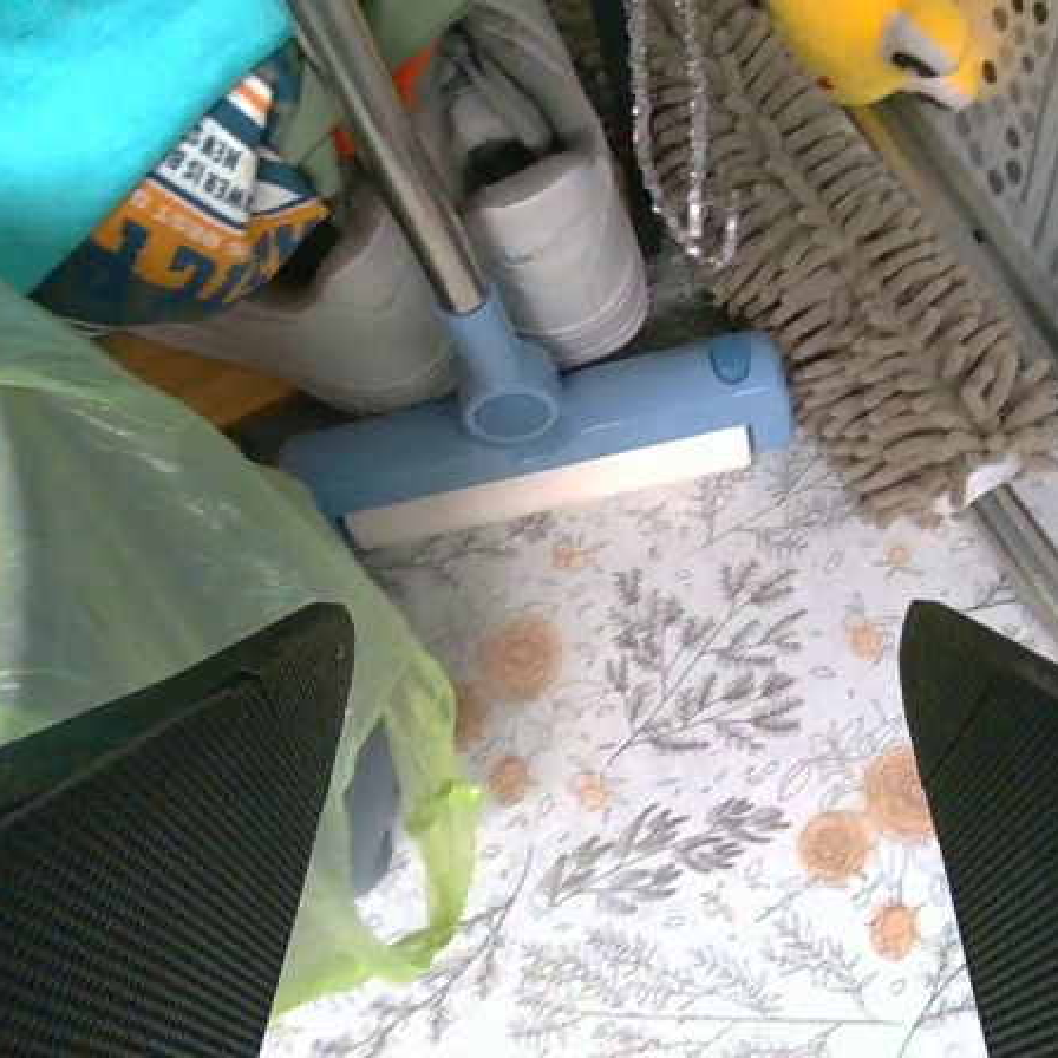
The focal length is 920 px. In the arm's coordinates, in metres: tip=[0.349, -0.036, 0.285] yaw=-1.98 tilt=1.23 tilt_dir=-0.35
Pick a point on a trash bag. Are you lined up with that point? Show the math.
Trash bag: pixel (149, 549)
Spot straight below the gripper: (717, 752)
Gap right in the picture ≈ -0.108 m
Gap up in the picture ≈ 0.025 m
Picture right, in the arm's axes = (cos(yaw), sin(yaw)) = (cos(-1.98), sin(-1.98)) = (-0.398, -0.917)
Picture up, in the arm's axes = (-sin(yaw), cos(yaw)) = (0.917, -0.398)
Move = gap right · picture right + gap up · picture up = -0.108 · (-0.398, -0.917) + 0.025 · (0.917, -0.398) = (0.066, 0.089) m
New position = tip + move = (0.349, -0.036) + (0.066, 0.089) = (0.415, 0.053) m
Distance to move = √(0.066² + 0.089²) = 0.111 m
Lined up (within 0.02 m)? 0.111 ≥ 0.02, so no
